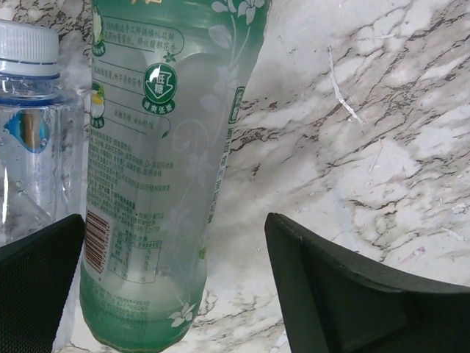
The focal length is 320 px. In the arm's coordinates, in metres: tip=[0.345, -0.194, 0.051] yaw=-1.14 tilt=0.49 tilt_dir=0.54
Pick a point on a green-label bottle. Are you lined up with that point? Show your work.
Green-label bottle: pixel (176, 48)
Spot straight below the gripper: (174, 220)
Offset right in the image ≈ 0.005 m
Offset up in the image ≈ 0.075 m
Image right, in the arm's axes = (cos(yaw), sin(yaw)) = (cos(-1.14), sin(-1.14)) = (0.418, -0.909)
Image up, in the arm's axes = (-sin(yaw), cos(yaw)) = (0.909, 0.418)
Move = offset right × image right + offset up × image up = 0.005 × (0.418, -0.909) + 0.075 × (0.909, 0.418) = (0.070, 0.027) m
Goal = tip + move = (0.345, -0.194) + (0.070, 0.027) = (0.415, -0.167) m
Distance to move = √(0.070² + 0.027²) = 0.075 m
Lined up (within 0.02 m)? 0.075 ≥ 0.02, so no
